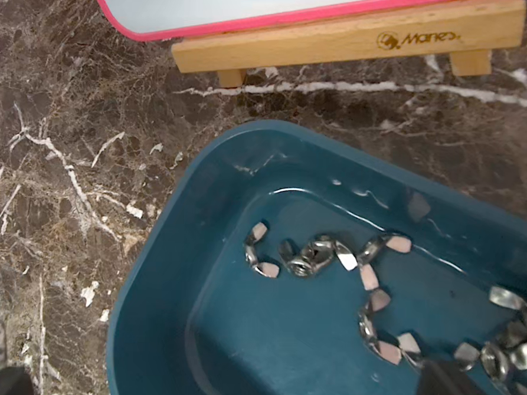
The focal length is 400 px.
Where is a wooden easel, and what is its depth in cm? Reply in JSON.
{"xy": [349, 45], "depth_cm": 21.4}
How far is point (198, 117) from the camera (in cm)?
31.8
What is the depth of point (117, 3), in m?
0.28
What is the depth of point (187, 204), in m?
0.23
